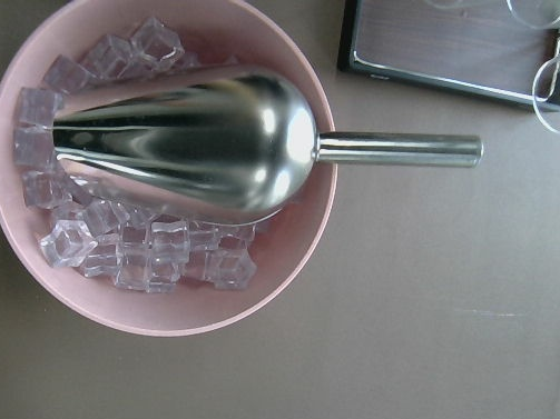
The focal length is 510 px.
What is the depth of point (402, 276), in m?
0.451
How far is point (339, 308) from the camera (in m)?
0.440
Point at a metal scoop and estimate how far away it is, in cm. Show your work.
Location: (220, 145)
Edge pixels: (252, 66), (280, 207)
Size in pixels = sqrt((280 - 252)^2 + (207 - 66)^2) = 144 px
Actual size: about 8.1 cm
Depth = focal length * actual size / size in pixels = 510 * 8.1 / 144 = 28.7 cm
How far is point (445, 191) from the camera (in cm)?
45.0
